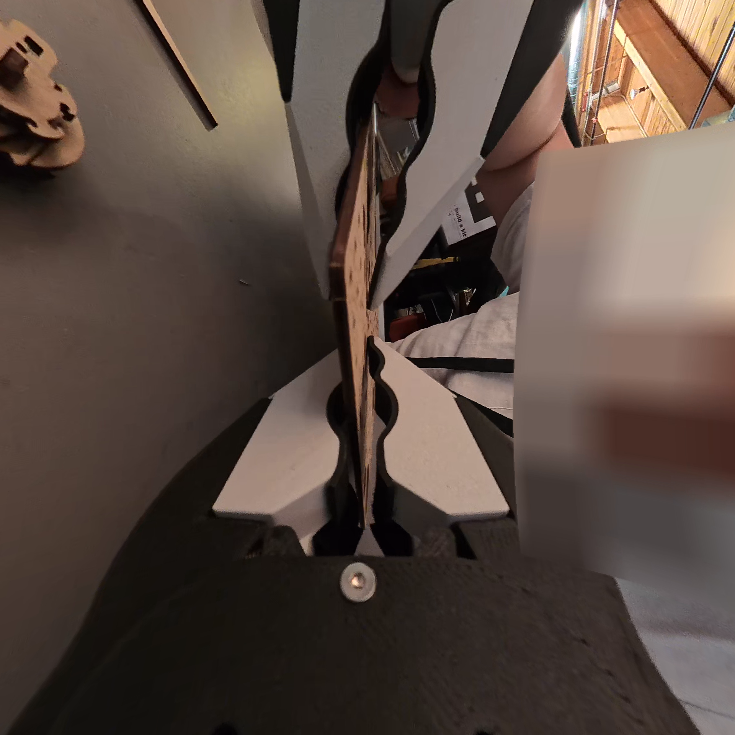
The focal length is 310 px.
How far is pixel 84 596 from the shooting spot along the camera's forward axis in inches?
2.98

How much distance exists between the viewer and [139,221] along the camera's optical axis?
106mm

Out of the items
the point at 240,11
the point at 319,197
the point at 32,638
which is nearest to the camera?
the point at 32,638

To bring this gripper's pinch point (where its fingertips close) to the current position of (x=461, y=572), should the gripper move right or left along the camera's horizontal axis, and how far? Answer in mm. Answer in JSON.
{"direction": "right", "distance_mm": 16}

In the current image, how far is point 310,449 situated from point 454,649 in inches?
1.89

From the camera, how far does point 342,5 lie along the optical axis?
0.294 feet

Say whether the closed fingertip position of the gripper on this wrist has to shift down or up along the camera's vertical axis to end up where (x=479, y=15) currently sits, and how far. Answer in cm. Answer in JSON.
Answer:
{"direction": "up", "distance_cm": 8.7}

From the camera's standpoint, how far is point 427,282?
1.90 m

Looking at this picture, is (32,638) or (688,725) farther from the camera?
(32,638)

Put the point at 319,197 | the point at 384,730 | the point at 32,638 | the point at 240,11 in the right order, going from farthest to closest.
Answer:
the point at 240,11 > the point at 319,197 > the point at 32,638 > the point at 384,730

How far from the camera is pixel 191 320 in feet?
0.39

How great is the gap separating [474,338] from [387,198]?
1.19m

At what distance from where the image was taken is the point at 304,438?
82 mm

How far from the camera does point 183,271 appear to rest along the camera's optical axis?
0.12m

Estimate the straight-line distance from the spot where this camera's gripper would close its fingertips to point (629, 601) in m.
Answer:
0.23

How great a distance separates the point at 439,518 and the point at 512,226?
1.186 ft

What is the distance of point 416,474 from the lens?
7.2 cm

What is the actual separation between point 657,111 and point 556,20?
5.78 meters

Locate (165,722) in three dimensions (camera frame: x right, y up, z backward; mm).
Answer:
(-25, -43, -38)

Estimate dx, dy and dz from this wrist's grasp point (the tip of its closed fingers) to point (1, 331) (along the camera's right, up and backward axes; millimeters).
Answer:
(-84, -6, 81)

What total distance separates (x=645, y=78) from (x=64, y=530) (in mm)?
5790

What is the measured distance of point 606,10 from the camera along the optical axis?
3.98 metres

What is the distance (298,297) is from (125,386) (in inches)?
4.35

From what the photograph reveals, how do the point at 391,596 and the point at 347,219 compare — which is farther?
the point at 347,219

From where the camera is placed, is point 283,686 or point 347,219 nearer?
point 283,686

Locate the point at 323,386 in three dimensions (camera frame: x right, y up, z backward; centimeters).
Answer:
(-1.4, -0.6, -10.1)

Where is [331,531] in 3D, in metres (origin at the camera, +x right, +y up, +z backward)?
(-0.019, -0.088, -0.165)
